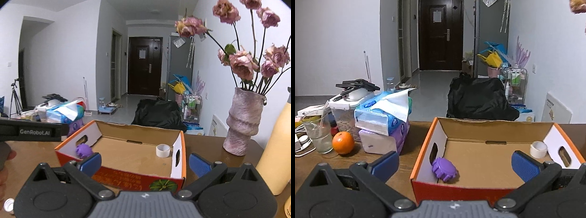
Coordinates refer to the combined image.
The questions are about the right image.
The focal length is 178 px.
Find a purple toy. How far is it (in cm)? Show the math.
Pixel: (445, 168)
Opposite edges: (435, 159), (451, 179)
Span in pixels = √((451 - 435)² + (179 - 159)²) = 26 px
True span ≈ 5.0 cm
Depth = focal length × true span / span in pixels = 178 × 5.0 / 26 = 34.2 cm
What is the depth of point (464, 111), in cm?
146.2
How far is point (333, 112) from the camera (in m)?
0.415
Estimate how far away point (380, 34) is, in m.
2.312
